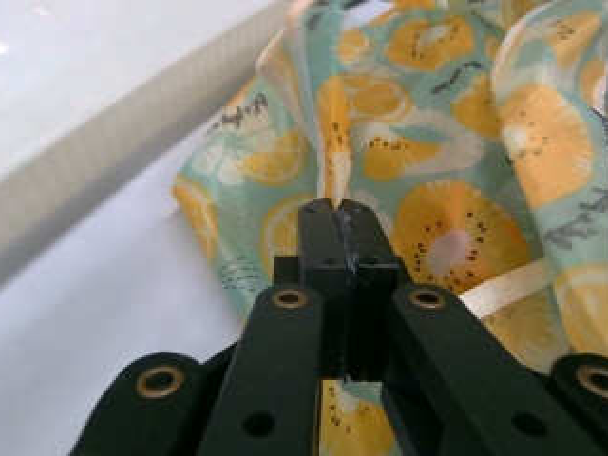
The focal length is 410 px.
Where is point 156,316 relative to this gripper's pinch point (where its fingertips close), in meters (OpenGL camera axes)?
(-0.065, -0.033, -0.049)

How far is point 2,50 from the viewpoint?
201mm

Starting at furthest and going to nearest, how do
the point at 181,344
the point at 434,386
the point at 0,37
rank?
1. the point at 0,37
2. the point at 181,344
3. the point at 434,386

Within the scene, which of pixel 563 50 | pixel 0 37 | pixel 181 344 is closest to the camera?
pixel 563 50

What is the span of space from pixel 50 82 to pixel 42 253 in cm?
9.3

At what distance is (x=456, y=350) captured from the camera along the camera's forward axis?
6.2 cm

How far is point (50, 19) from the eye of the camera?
0.217 meters

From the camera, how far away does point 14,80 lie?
194 mm

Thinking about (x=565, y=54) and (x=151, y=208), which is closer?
(x=565, y=54)

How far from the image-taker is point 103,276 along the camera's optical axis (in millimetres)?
163

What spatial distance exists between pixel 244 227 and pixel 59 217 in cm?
7.9

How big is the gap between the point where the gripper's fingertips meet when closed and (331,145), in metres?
0.036

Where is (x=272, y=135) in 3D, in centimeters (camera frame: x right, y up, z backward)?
(-1.4, 3.9, -17.6)

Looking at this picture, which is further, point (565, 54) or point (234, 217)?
point (234, 217)

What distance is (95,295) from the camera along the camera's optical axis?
159 millimetres

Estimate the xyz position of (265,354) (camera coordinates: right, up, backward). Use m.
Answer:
(-0.006, -0.019, -0.062)

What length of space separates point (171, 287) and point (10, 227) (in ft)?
0.210

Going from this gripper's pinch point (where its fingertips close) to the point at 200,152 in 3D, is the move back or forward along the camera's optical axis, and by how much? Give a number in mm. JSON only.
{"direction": "forward", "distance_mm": 61}

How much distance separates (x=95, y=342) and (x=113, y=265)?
0.104 ft

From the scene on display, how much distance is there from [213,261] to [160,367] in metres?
0.103

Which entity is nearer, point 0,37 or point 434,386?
point 434,386

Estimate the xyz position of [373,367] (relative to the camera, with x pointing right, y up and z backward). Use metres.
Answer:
(0.015, -0.030, -0.089)

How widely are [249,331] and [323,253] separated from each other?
2.9cm

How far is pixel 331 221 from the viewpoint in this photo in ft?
0.349

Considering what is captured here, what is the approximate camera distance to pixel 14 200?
0.473 ft

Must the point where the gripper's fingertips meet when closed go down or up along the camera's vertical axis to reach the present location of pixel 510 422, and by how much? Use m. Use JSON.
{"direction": "down", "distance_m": 0.021}

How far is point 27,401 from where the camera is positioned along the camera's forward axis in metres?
0.137
